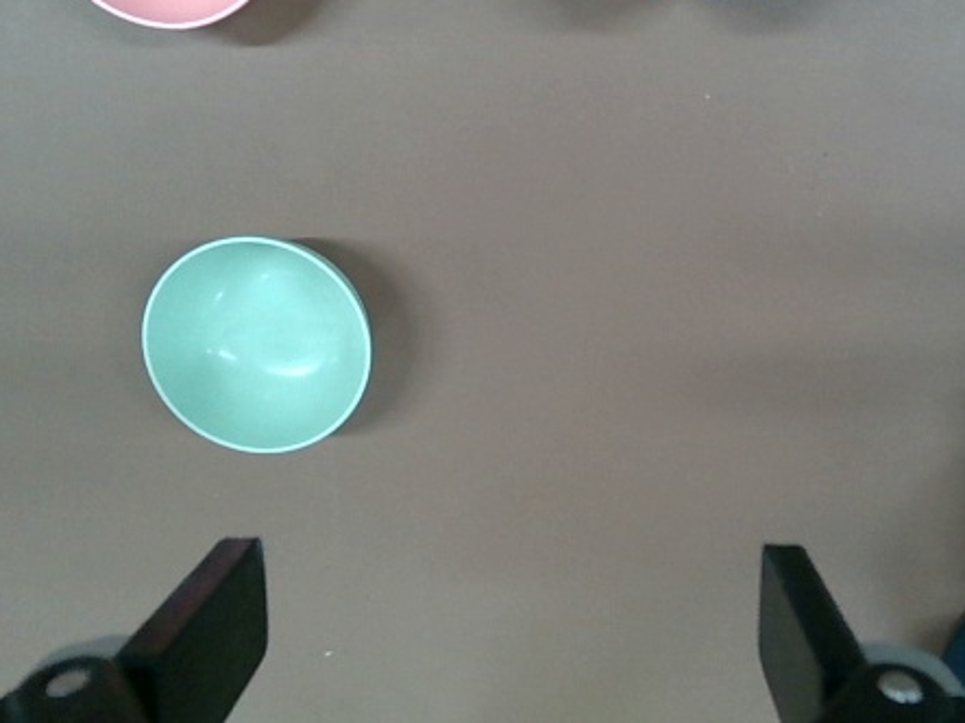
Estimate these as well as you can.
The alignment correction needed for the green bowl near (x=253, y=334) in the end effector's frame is 19 cm to the left and 4 cm down.
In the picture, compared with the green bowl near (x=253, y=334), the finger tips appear lower.
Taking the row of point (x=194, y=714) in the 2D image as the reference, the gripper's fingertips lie above it.
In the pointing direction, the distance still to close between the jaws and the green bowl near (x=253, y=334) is 38 cm.
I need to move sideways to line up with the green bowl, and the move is 19 cm to the left.
